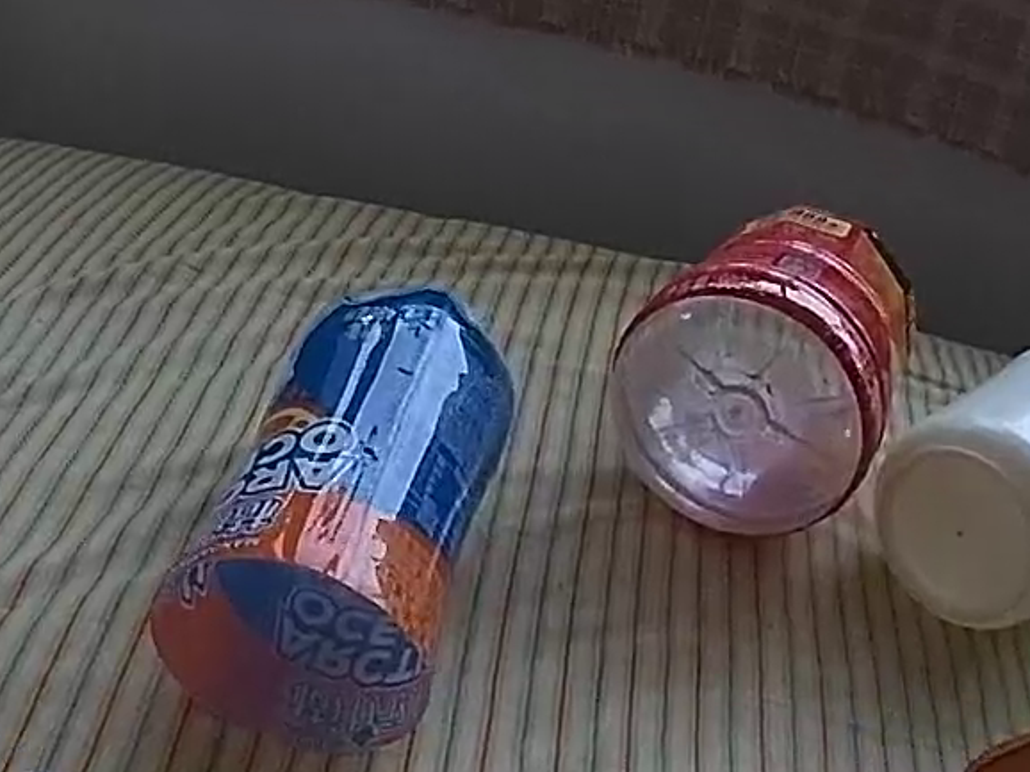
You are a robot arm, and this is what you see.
### How broad is the orange-and-blue bottle at (302, 612)?
1: 2.1 in 2: 3.9 in 3: 7.3 in
1

### What distance is there between the orange-and-blue bottle at (302, 612) and the white jar at (995, 500)?
1: 29.4 in 2: 15.2 in 3: 7.9 in
3

### Depth comparison between the white jar at (995, 500) and the orange-and-blue bottle at (302, 612): which is farther?
1: the white jar 2: the orange-and-blue bottle
1

